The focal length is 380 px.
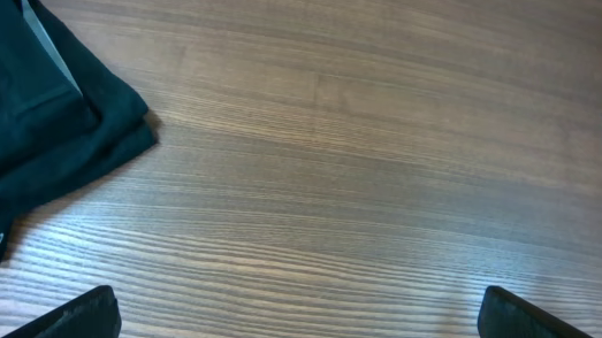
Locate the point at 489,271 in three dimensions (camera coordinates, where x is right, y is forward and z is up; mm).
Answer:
(221, 434, -121)

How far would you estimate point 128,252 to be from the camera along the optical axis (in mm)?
353

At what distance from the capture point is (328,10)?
19.98 inches

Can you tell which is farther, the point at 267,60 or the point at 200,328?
the point at 267,60

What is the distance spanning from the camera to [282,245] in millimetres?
389

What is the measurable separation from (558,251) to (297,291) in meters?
0.342

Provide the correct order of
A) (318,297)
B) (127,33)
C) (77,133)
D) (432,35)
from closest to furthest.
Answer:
(77,133), (318,297), (127,33), (432,35)

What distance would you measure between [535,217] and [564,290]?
0.092 metres

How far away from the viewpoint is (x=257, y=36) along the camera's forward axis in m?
0.468

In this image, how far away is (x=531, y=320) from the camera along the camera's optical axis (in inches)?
2.94

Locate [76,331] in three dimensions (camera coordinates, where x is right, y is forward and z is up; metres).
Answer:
(-0.047, 0.078, -0.034)

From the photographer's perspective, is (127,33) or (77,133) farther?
(127,33)

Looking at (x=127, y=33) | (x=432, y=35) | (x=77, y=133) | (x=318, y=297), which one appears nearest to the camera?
(x=77, y=133)

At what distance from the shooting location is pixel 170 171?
1.273 feet

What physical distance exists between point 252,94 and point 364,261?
0.228m

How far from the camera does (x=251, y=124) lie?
426 mm

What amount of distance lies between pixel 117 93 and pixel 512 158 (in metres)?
0.486

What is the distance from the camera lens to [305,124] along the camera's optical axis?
442 millimetres

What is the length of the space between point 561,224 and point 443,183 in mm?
173

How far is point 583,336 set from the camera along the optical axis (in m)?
0.067

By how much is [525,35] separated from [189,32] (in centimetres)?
50.8

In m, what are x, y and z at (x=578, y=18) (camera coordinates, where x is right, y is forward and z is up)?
(0.469, 0.627, 0.254)

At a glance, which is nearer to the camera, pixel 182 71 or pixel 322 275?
pixel 322 275
